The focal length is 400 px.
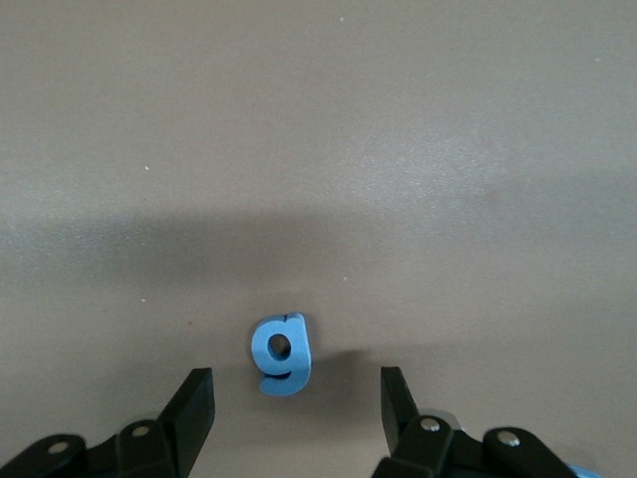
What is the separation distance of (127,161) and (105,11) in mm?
63

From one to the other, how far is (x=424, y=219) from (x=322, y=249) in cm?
4.6

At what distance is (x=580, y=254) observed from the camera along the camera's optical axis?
175mm

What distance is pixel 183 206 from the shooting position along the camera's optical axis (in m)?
0.17

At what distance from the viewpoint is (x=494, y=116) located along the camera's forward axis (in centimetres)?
17.1

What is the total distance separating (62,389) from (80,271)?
5.3cm

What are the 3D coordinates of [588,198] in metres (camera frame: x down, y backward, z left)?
(-0.018, -0.173, -0.118)

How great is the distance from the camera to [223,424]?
17.9 centimetres

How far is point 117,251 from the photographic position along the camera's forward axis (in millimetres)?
175

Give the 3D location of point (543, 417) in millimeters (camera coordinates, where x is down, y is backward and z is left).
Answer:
(81, -179, -102)

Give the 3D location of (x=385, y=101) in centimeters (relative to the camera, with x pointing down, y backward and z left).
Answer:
(-5.9, -17.1, -2.8)

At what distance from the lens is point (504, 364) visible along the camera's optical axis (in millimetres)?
178

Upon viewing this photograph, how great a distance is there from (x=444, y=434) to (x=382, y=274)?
0.08m

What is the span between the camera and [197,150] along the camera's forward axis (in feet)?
0.56

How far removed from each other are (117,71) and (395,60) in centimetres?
11.8

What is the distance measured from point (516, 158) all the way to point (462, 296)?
6.4cm

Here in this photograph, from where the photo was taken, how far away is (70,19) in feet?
0.55

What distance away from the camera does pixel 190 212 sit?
17.4 centimetres
